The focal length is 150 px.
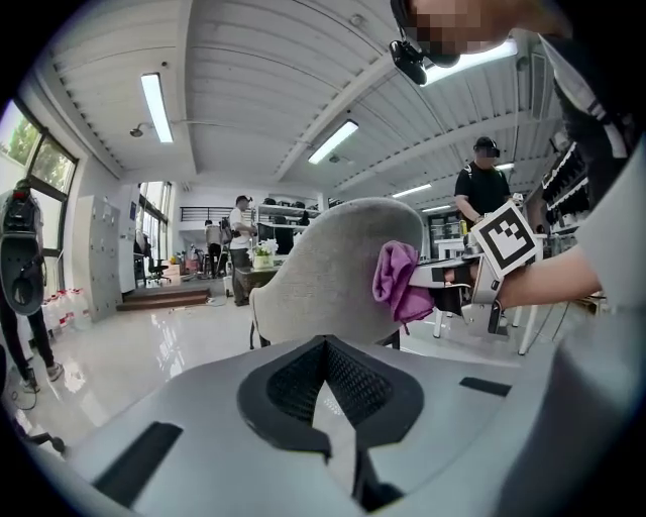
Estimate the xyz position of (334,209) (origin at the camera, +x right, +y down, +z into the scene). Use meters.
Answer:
(0.017, -0.075, 0.223)

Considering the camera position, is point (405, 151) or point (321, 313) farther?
point (405, 151)

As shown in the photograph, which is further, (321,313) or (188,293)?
(188,293)

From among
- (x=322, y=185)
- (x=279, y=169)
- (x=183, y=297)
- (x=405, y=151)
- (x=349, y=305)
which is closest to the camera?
(x=349, y=305)

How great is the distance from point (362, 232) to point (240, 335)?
1.710 metres

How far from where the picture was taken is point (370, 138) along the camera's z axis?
2457 mm

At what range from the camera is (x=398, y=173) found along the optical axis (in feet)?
12.197

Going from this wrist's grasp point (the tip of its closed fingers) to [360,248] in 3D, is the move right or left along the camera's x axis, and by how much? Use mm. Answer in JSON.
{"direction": "right", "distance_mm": 51}

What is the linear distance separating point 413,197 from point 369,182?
225.4 centimetres

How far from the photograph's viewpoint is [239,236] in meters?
2.149

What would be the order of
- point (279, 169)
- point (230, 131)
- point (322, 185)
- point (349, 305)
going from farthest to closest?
point (322, 185) → point (279, 169) → point (230, 131) → point (349, 305)

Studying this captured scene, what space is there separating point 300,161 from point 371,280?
12.439ft

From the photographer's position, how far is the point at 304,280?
0.252 meters

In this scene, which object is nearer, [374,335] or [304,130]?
[374,335]

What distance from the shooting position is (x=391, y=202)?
0.226 m

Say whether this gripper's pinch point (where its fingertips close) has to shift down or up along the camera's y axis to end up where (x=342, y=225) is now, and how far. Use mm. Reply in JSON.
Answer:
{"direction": "up", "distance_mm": 104}

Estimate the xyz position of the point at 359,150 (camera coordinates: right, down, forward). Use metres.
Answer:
(0.798, -2.362, 2.867)

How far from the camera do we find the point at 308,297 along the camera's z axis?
25.7cm

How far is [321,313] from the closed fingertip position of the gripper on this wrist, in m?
0.155

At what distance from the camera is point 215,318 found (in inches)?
69.04

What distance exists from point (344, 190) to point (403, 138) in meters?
2.418

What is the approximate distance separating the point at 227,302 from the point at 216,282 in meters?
1.117

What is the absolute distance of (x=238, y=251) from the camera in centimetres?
217.8

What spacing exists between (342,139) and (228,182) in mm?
2815

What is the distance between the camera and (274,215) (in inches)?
145.42

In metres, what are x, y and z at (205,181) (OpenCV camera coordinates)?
(-2.840, -1.891, 2.913)

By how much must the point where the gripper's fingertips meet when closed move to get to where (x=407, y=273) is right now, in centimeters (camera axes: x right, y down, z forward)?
(11.6, -3.3, 9.7)
